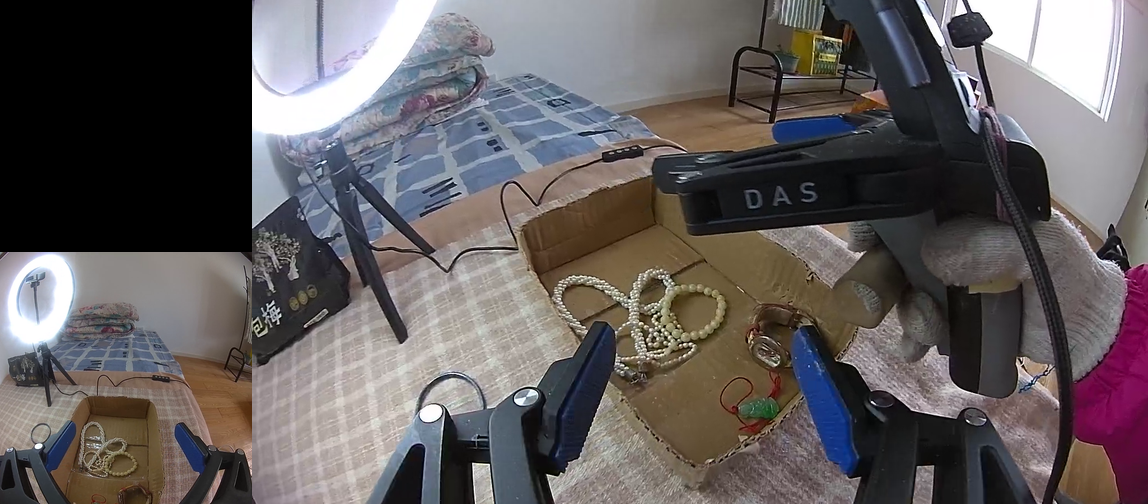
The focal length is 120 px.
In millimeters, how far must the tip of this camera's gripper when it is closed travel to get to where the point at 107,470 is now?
145

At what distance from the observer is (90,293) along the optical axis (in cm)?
118.6

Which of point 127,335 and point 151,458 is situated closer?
point 151,458

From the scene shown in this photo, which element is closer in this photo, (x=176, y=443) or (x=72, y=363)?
(x=176, y=443)

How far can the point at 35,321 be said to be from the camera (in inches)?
9.42

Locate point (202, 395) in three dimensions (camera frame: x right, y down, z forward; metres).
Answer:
(0.672, 0.139, 0.879)

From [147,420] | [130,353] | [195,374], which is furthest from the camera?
[195,374]

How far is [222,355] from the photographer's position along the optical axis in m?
1.43

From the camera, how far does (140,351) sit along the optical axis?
757 millimetres

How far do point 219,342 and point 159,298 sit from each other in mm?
1086

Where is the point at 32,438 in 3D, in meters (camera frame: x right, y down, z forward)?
(-0.259, 0.162, 0.220)

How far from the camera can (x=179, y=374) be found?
51.7 centimetres

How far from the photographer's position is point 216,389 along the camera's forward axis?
94.0 cm

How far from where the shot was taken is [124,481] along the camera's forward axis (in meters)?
0.16

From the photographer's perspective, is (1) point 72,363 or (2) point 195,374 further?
(2) point 195,374

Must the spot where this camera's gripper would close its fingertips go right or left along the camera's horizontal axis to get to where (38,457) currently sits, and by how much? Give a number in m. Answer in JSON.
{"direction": "left", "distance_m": 0.054}

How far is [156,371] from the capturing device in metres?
0.54

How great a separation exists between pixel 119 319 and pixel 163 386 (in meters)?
0.75

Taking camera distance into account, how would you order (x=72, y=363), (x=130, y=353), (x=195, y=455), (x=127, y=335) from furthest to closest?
(x=127, y=335) > (x=130, y=353) > (x=72, y=363) > (x=195, y=455)

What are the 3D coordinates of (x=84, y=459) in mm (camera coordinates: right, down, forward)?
(-87, 169, 197)

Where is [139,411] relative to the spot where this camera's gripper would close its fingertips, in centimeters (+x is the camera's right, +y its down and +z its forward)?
(3.4, 3.9, 16.4)

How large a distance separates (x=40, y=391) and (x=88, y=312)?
78.0cm

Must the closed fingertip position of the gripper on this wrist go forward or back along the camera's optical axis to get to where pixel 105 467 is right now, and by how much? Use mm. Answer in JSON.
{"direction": "forward", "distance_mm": 57}

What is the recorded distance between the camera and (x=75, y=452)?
0.672 feet

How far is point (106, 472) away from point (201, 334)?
1.78 m

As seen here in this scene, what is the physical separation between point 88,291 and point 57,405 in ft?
4.84

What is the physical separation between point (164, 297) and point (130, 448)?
5.074 ft
